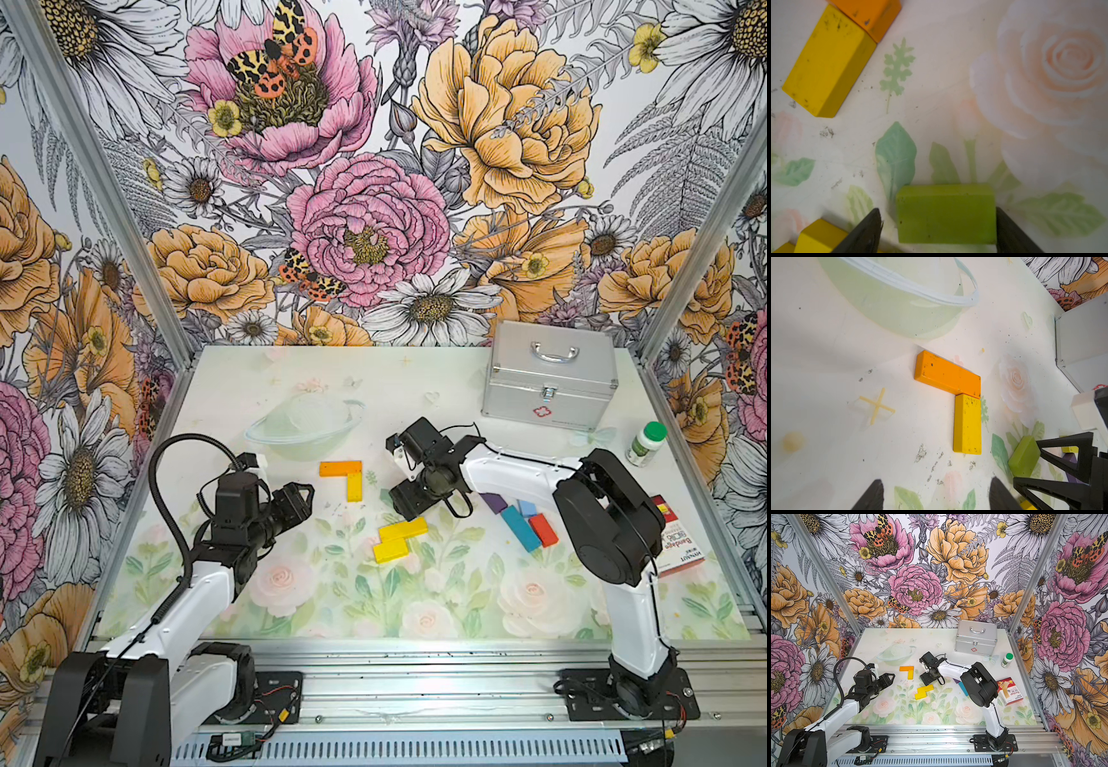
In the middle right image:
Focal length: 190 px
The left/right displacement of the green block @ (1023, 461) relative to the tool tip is 0.116 metres to the right.
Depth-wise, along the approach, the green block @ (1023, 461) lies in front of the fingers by 0.123 metres.
